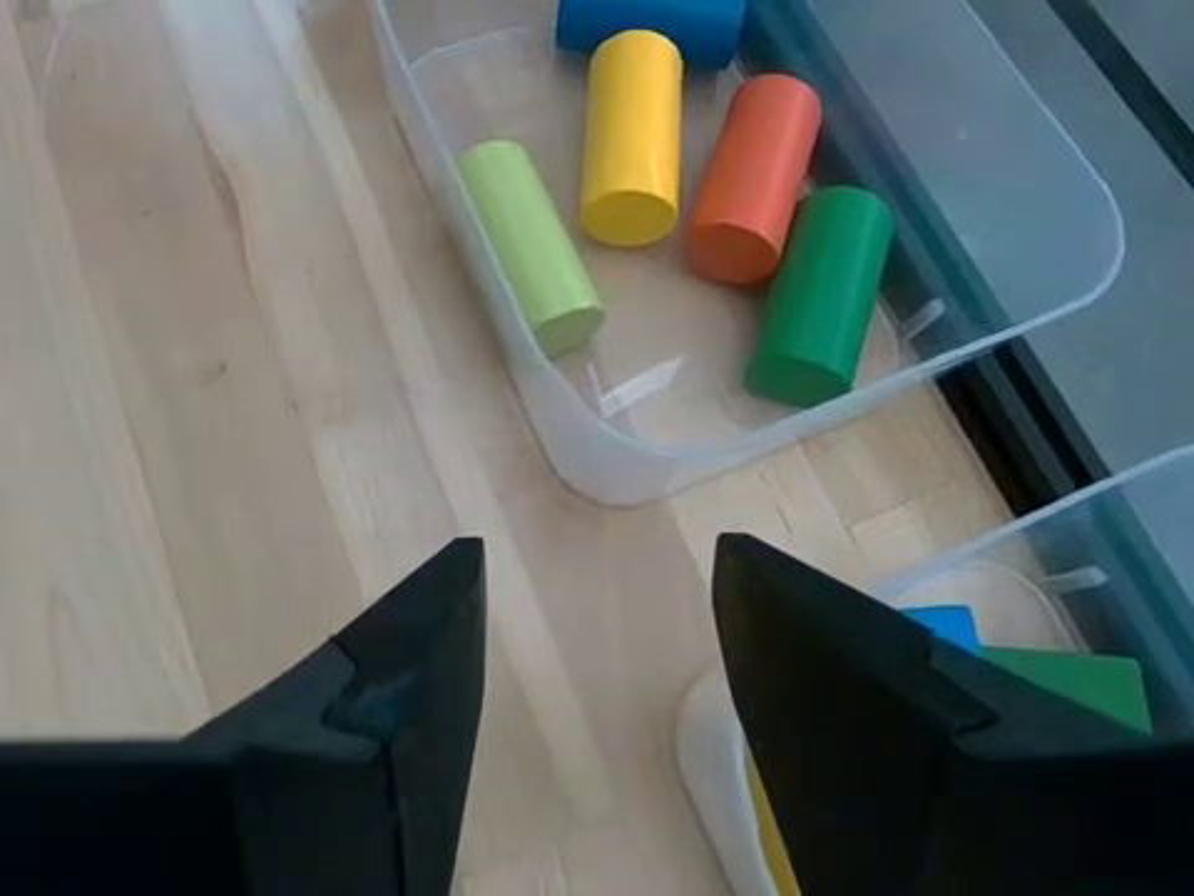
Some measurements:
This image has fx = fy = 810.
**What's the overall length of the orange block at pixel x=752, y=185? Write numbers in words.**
seven centimetres

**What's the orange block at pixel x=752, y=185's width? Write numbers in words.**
three centimetres

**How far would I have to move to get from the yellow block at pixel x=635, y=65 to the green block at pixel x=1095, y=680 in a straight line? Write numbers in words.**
twenty-two centimetres

